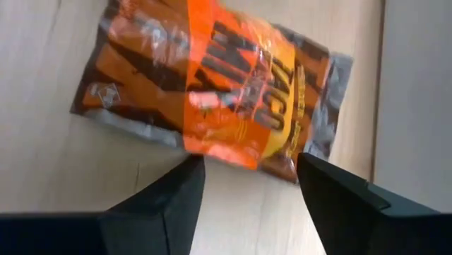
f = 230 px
(1) Determine the lateral and vertical displacement of the end effector required to align it with the packet @ (205, 78) in the gripper's frame.
(1) 0.018 metres to the left and 0.042 metres up
(2) 0.018 metres to the left and 0.042 metres down
Solution: 1
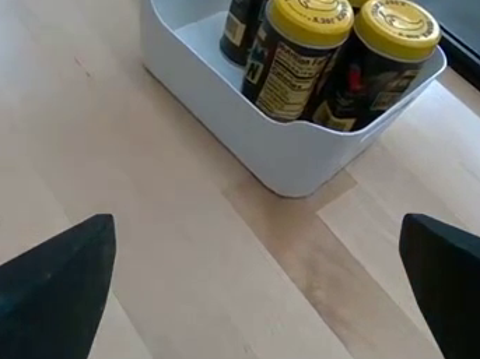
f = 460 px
(2) Determine the lateral and vertical displacement of the end effector required to align it with the yellow-lidded round spice jar @ (308, 23) in the gripper's frame.
(1) 0.038 metres to the left and 0.040 metres up
(2) 0.038 metres to the right and 0.040 metres up
(3) 0.038 metres to the left and 0.040 metres down
(4) 0.038 metres to the right and 0.040 metres down
Solution: 2
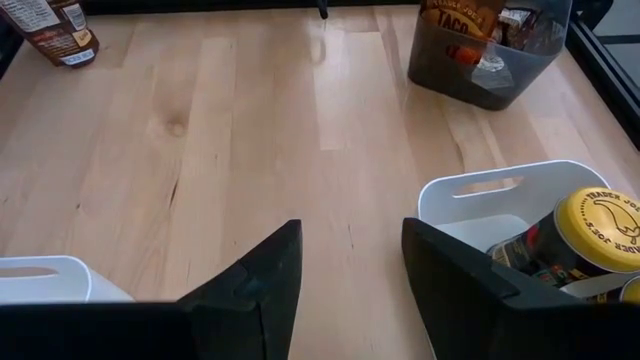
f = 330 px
(3) Determine the lateral and vertical displacement of the end effector required to align it with the packet @ (50, 21) in the gripper's frame.
(1) 0.315 metres to the left and 0.095 metres up
(2) 0.315 metres to the left and 0.095 metres down
(3) 0.315 metres to the right and 0.095 metres down
(4) 0.315 metres to the right and 0.095 metres up
Solution: 1
